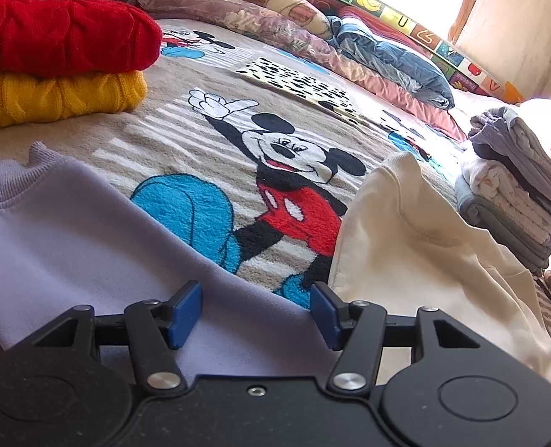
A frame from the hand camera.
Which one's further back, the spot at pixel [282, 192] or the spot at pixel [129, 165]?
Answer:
the spot at pixel [282, 192]
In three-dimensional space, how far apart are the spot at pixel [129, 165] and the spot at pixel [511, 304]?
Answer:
38.9 cm
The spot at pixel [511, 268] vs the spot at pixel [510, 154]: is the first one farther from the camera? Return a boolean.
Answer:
false
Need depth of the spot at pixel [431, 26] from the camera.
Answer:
126.0 cm
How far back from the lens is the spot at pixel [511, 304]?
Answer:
26.0 cm
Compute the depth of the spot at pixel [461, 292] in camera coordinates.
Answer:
25.4 cm
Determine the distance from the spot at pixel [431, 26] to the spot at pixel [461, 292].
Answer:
162.4 cm
